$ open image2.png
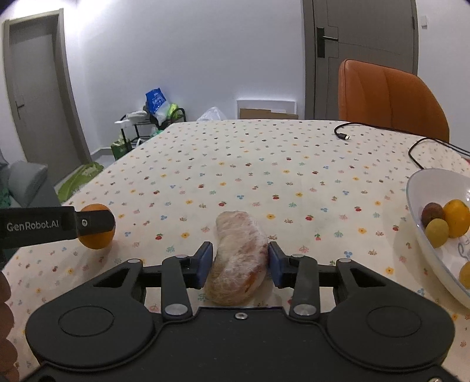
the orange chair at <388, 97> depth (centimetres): 51
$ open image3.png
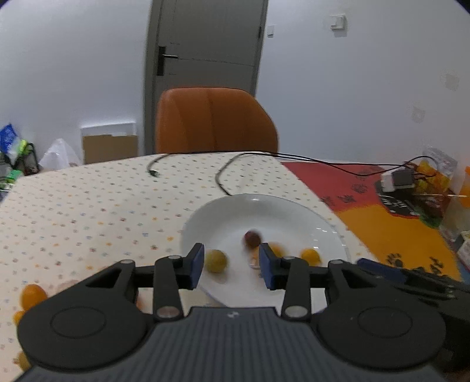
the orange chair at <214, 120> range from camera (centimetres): 72
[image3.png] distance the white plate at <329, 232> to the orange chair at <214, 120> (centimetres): 57
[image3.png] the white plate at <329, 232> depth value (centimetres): 29
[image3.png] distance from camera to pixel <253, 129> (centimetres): 78
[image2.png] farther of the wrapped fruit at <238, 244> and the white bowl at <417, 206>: white bowl
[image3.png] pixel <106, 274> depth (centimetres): 8
